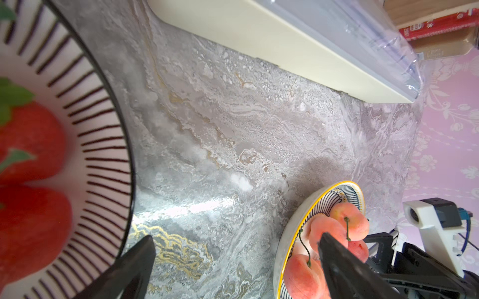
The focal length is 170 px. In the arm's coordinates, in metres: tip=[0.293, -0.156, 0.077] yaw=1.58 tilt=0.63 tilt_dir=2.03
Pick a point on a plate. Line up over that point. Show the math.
Plate: at (47, 60)
Going straight down, the gripper lands at: (197, 194)
Error right in the image ≈ -0.071 m
Error up in the image ≈ 0.089 m
Image right, in the arm's axes = (cos(yaw), sin(yaw)) = (cos(1.58), sin(1.58)) = (-0.009, 1.000)
Image up, in the arm's axes = (-sin(yaw), cos(yaw)) = (-1.000, -0.009)
Move = error right × image right + error up × image up = -0.071 × (-0.009, 1.000) + 0.089 × (-1.000, -0.009) = (-0.088, -0.072) m
New position = tip + move = (0.293, -0.156) + (-0.088, -0.072) = (0.205, -0.228) m
Distance to move = √((-0.088)² + (-0.072)²) = 0.114 m
Already lined up (within 0.02 m)? 0.114 ≥ 0.02, so no
